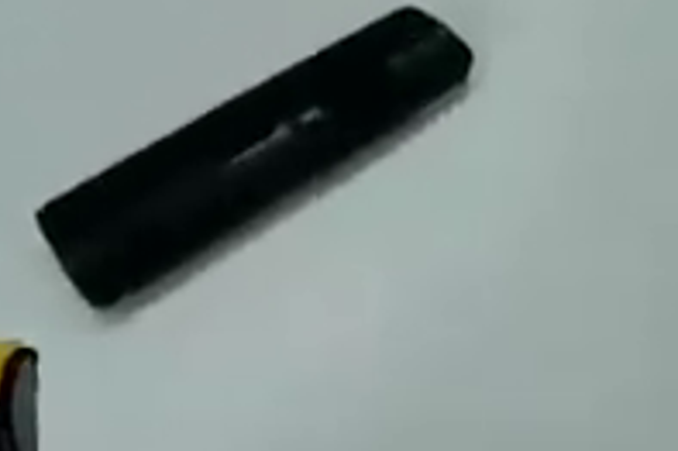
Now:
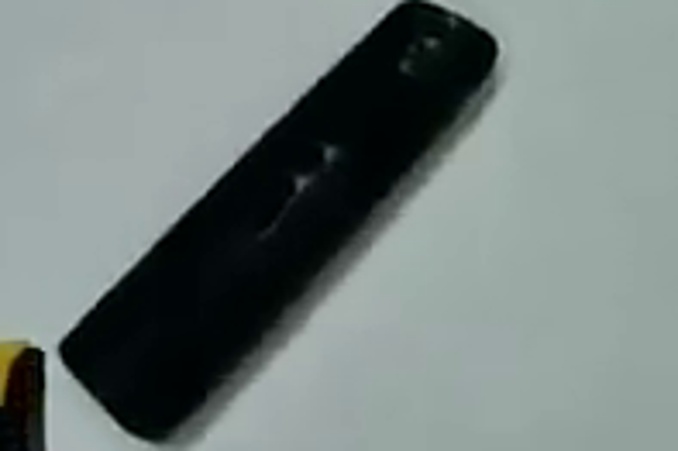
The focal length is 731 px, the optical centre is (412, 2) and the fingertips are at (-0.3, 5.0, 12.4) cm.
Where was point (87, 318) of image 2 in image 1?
[69, 194]
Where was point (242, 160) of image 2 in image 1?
[237, 98]
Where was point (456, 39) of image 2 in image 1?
[439, 46]
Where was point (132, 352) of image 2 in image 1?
[104, 235]
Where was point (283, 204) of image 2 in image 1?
[262, 140]
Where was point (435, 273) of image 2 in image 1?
[377, 228]
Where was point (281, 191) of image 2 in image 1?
[263, 130]
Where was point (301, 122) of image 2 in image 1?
[292, 81]
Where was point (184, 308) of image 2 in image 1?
[157, 204]
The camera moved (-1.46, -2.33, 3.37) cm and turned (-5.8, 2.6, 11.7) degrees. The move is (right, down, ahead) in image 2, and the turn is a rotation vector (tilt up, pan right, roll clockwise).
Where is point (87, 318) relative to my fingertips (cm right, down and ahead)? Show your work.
In image 1: (69, 194)
Lens distortion: too large to triangulate
Estimated depth ~ 16.2 cm
Right of the camera ~ -8.3 cm
Down from the camera ~ 8.1 cm
Offset = (right, down, depth) - fingertips = (-8.3, 8.1, 16.2) - (-0.3, 5.0, 12.4) = (-8.0, 3.1, 3.8) cm
Would the fingertips close on that exact spot? no
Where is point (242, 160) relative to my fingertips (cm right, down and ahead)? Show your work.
In image 1: (237, 98)
Lens distortion: small
With the camera's turn undone = (237, 98) rotated by (5.8, -2.6, -11.7) degrees = (219, 61)
Shift in y = 61 - 160 = -99 px
Pixels from centre = 61 - 2 = 59 px
Depth = (focal length * move down - pixels from centre * move ahead) / shift = (731 * (-2.33) - 59 * 3.37) / (-99) = (-1703.23 - 198.83) / (-99) = -1902.06 / (-99) = 19.2 cm
Right of the camera ~ -4.6 cm
Down from the camera ~ 4.3 cm
Offset = (right, down, depth) - fingertips = (-4.6, 4.3, 19.2) - (-0.3, 5.0, 12.4) = (-4.3, -0.7, 6.8) cm
Would the fingertips close on that exact spot? no
